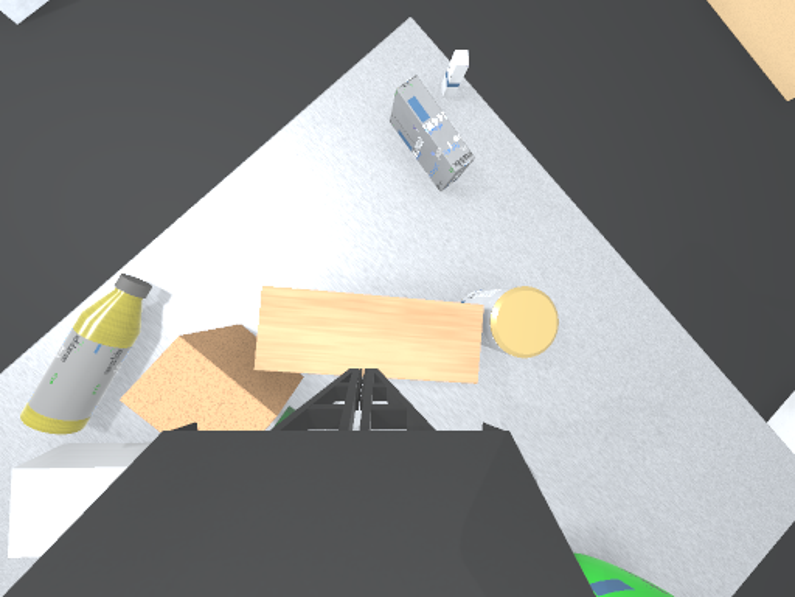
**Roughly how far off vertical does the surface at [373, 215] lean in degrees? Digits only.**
90

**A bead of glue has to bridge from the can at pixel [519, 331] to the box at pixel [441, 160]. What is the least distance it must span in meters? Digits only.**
0.13

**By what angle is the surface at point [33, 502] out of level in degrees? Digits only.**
0

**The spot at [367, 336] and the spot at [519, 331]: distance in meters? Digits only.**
0.14

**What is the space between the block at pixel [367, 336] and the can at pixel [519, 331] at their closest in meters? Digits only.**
0.01

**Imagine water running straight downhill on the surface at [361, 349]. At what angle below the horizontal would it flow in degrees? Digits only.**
0

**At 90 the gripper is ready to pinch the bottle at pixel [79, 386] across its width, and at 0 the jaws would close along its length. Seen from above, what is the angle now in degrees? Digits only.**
62

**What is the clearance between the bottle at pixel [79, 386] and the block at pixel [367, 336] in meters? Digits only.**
0.14

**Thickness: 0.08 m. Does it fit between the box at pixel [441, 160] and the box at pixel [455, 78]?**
No.

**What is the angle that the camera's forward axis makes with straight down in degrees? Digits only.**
7

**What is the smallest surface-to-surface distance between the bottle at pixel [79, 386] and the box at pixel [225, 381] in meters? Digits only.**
0.07

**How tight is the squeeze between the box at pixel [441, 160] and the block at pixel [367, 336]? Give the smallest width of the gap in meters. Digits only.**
0.14

